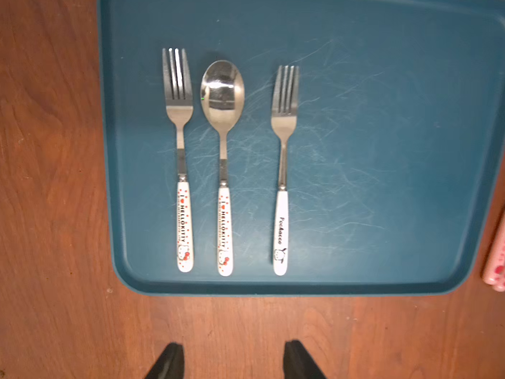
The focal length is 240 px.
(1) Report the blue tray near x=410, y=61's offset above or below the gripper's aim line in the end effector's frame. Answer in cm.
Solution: up 10.0
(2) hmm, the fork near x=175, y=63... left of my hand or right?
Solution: left
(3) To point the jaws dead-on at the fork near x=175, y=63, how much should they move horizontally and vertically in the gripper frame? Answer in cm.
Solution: left 5.3 and up 9.8
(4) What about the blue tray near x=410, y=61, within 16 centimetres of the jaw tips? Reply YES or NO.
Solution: NO.
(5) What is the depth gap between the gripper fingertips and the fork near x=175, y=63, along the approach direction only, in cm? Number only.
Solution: 17.1
